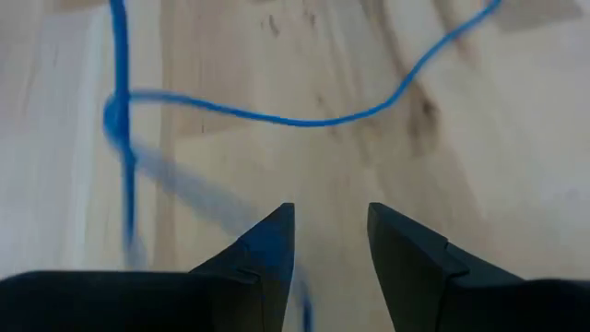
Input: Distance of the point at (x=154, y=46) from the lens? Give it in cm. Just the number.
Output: 17.3
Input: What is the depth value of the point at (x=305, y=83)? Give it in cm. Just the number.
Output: 15.4
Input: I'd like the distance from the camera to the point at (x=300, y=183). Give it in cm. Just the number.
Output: 13.6
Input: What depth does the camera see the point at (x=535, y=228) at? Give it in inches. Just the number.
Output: 4.8
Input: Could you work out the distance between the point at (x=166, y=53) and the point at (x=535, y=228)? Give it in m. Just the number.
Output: 0.202
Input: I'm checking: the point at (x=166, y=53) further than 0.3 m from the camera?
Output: no
